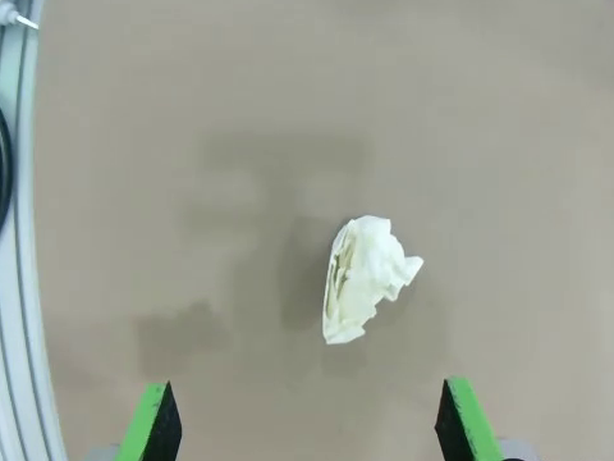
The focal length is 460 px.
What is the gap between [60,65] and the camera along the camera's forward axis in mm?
219

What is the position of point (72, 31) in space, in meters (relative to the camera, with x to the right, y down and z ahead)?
(-0.130, -0.112, 0.219)

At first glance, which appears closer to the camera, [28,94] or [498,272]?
[498,272]

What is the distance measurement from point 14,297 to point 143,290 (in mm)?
225

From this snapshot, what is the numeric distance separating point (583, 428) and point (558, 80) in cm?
21.2

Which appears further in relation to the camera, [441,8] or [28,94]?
[28,94]

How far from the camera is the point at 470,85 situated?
0.231m

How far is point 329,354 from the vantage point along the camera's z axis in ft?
0.741

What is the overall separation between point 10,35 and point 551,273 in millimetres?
487

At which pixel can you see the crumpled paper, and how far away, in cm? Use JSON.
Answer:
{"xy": [366, 277], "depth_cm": 21.1}

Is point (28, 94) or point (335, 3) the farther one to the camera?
point (28, 94)

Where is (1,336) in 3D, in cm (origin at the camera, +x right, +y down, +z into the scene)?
(-28.0, 9.1, 35.2)

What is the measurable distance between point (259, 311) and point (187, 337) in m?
0.039

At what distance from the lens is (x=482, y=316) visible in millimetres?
230

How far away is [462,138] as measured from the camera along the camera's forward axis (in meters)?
0.230

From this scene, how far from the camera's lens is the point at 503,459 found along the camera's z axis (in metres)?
0.092

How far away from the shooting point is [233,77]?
22.4cm

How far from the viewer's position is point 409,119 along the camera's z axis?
9.02 inches
